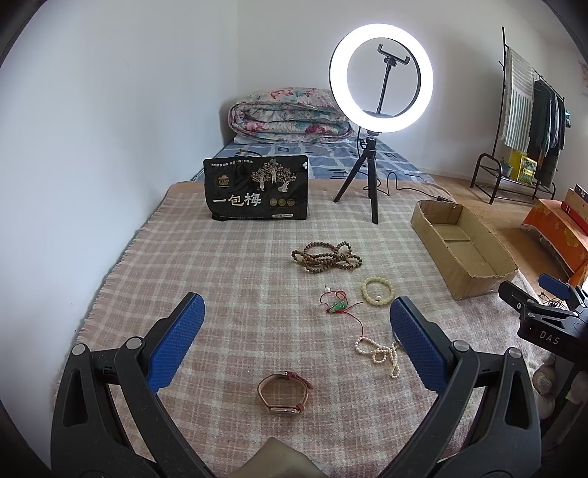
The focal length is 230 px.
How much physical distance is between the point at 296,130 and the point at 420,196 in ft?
2.658

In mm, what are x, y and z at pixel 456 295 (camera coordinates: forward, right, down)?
(312, 282, 111)

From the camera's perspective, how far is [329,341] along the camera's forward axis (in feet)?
0.915

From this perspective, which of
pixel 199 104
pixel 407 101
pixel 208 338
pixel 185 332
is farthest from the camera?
pixel 407 101

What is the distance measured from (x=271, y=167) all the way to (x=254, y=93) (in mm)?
880

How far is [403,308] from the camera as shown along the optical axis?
92 millimetres

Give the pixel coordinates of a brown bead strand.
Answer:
(325,256)

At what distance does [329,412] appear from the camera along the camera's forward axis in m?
0.198

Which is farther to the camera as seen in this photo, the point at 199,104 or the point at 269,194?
the point at 199,104

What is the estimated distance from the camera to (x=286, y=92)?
1073mm

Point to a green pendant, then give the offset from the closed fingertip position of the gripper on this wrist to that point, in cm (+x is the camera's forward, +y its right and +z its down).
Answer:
[339, 306], offset (19.4, 6.7, 7.7)

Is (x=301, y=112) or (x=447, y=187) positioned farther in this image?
(x=447, y=187)

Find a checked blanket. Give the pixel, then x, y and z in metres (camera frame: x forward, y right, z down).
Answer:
(238, 279), at (0.368, -0.095, 0.081)

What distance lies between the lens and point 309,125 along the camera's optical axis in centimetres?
118.3

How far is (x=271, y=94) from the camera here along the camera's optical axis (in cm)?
106.7

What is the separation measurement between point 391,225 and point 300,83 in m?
1.428

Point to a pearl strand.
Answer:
(378, 355)

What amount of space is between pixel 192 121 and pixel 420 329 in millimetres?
954

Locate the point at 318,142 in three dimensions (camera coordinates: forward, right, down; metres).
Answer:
(1.218, 0.132, -0.507)

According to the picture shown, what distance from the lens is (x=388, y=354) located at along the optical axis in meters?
0.255

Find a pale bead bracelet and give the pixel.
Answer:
(378,289)

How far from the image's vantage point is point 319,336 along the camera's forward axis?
286 millimetres

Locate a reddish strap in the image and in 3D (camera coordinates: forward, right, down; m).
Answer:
(285, 393), at (0.220, -0.011, 0.192)
